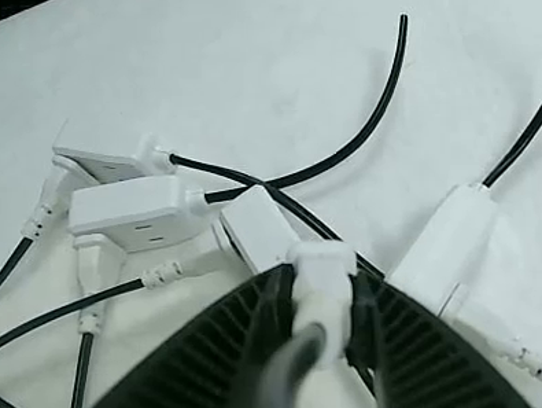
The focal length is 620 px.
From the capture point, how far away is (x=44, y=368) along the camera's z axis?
0.877 ft

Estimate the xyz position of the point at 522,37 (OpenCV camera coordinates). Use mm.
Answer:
(110, -73, 263)

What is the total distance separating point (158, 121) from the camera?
317 millimetres

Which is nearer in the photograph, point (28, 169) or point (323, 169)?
point (323, 169)

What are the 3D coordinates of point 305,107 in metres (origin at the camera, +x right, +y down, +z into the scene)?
(0.016, -0.044, 0.287)

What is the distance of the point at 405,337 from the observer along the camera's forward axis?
110 mm

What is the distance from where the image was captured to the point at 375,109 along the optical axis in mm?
268

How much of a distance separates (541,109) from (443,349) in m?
0.17

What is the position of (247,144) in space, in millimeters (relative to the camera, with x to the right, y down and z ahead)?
(-11, -27, 288)

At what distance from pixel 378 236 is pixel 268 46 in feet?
0.41

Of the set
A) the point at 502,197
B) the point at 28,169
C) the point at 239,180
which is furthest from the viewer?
the point at 28,169

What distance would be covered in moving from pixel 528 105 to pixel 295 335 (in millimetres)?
172

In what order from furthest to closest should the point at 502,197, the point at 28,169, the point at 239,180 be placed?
the point at 28,169, the point at 239,180, the point at 502,197

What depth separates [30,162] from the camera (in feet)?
1.10

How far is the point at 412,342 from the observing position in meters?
0.11

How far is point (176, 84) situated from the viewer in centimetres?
32.6

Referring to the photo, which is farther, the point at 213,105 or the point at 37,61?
the point at 37,61

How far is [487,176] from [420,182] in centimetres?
2.6

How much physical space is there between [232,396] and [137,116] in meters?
0.25

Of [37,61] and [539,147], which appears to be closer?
[539,147]

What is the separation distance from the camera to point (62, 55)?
0.37 meters

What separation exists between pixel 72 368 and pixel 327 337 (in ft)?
0.56

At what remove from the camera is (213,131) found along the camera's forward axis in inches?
11.82
